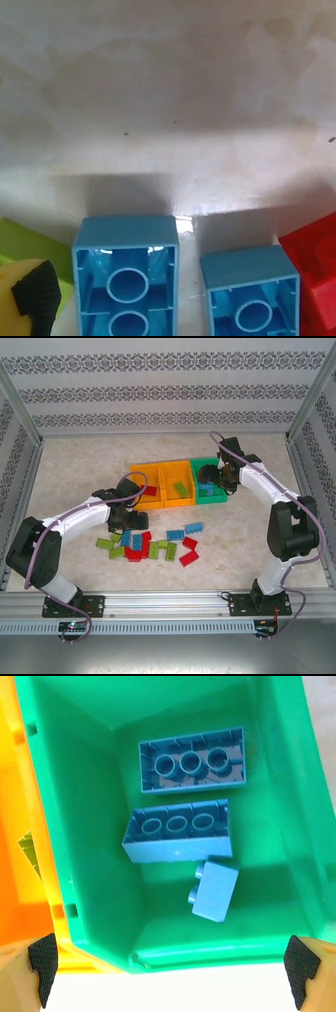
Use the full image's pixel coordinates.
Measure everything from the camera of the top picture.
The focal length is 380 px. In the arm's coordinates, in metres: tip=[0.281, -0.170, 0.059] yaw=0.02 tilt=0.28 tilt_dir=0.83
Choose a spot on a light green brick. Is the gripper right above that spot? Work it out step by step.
Light green brick: pixel (10, 245)
Going straight down, the gripper lands at: (193, 204)
Gap right in the picture ≈ -0.060 m
Gap up in the picture ≈ -0.006 m
Picture right, in the arm's axes = (cos(yaw), sin(yaw)) = (cos(0.02), sin(0.02)) = (1.000, 0.020)
Picture up, in the arm's axes = (-sin(yaw), cos(yaw)) = (-0.020, 1.000)
Move = gap right × picture right + gap up × picture up = -0.060 × (1.000, 0.020) + (-0.006) × (-0.020, 1.000) = (-0.060, -0.007) m
Goal = tip + move = (0.281, -0.170) + (-0.060, -0.007) = (0.221, -0.177) m
Distance to move = √((-0.060)² + (-0.007)²) = 0.060 m
Lined up (within 0.02 m)? 0.060 ≥ 0.02, so no
